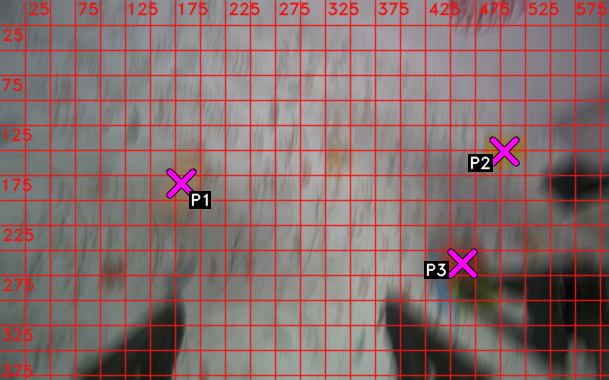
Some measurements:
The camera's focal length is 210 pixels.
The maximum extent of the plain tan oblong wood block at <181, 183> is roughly 62 millimetres.
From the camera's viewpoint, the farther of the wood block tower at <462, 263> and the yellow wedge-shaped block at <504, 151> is the yellow wedge-shaped block.
